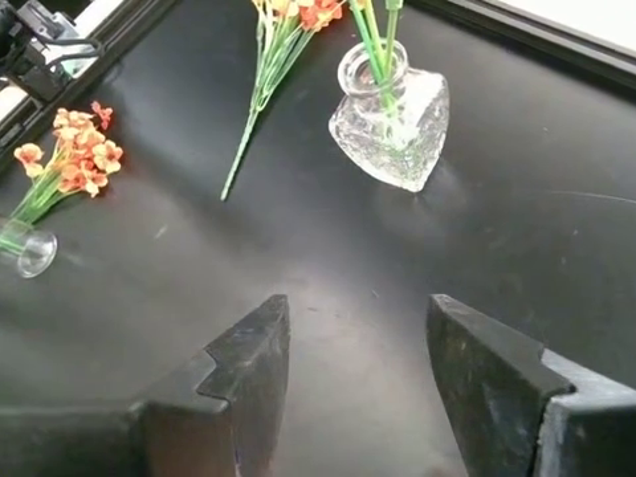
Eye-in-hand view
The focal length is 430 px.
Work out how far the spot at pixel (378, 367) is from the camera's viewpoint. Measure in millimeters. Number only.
328

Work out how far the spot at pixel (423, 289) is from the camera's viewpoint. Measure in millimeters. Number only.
338

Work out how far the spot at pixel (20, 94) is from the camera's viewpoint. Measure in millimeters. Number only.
673

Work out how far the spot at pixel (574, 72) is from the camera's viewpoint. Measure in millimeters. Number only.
361

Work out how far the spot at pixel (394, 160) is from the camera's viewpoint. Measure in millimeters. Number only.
315

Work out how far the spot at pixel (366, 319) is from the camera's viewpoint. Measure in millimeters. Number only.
345

